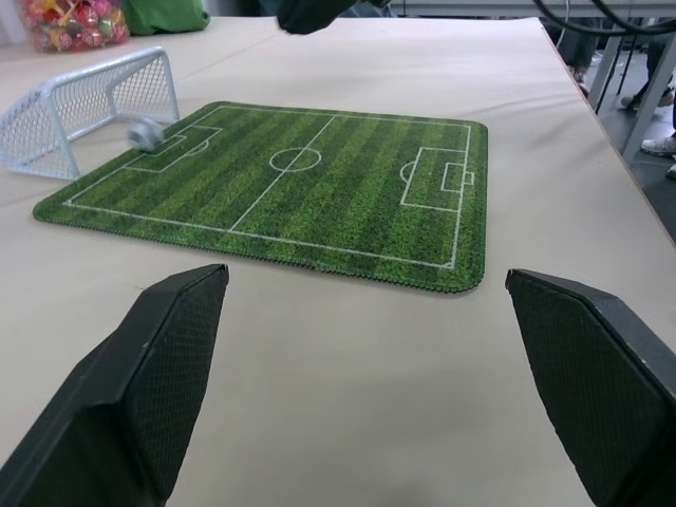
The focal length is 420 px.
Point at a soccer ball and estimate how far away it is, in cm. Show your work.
Position in the image: (144, 132)
Endpoints: (132, 121), (157, 146)
Size in pixels = √((157 − 132)² + (146 − 121)²) = 35 px
True size ≈ 2.3 cm
Distance = focal length × true size / size in pixels = 420 × 2.3 / 35 = 27.6 cm
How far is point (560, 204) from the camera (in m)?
0.22
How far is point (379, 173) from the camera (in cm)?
24.7
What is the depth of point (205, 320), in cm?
8.7
